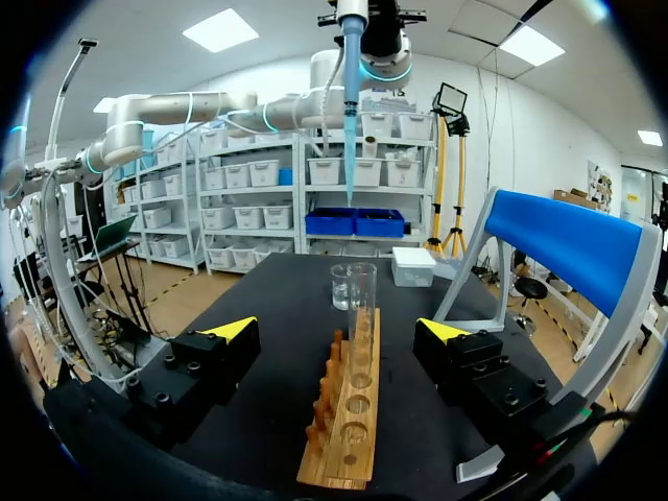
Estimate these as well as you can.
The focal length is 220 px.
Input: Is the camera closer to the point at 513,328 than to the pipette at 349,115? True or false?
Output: false
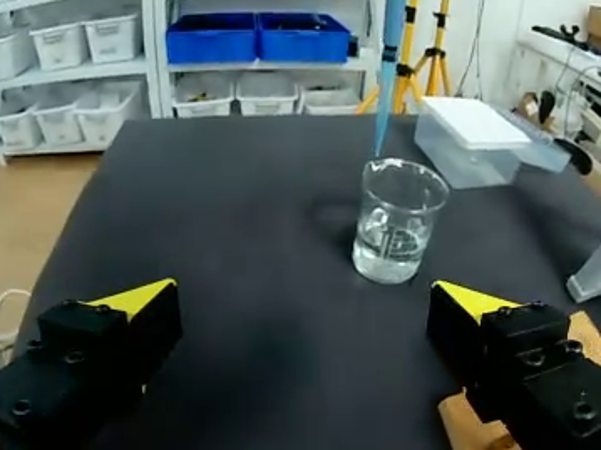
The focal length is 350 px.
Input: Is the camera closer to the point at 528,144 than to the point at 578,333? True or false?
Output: false
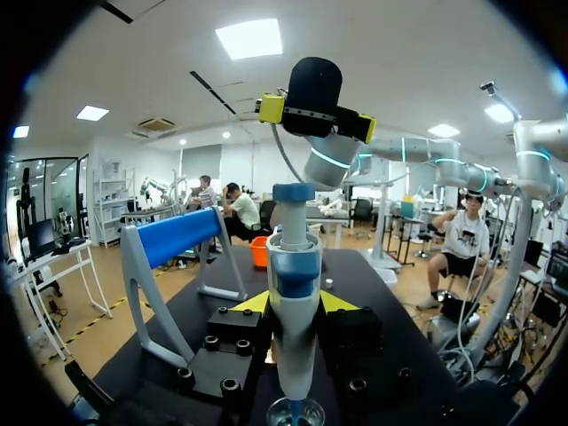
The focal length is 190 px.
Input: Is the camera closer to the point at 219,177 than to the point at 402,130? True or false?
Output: false
